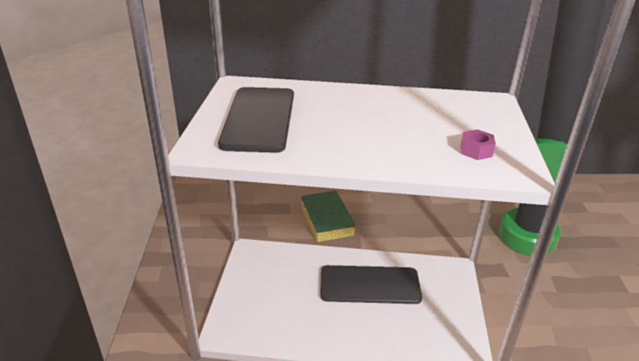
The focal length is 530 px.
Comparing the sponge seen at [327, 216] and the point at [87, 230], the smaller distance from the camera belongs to the sponge seen at [327, 216].
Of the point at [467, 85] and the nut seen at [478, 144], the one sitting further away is the point at [467, 85].
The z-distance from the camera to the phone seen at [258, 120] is 59.2 centimeters.
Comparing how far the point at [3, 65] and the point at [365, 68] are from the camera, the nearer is the point at [3, 65].
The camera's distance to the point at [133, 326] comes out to 73.6 centimeters.
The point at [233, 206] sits 83.0 centimeters from the camera.
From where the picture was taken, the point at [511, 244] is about 87.9 centimeters away.
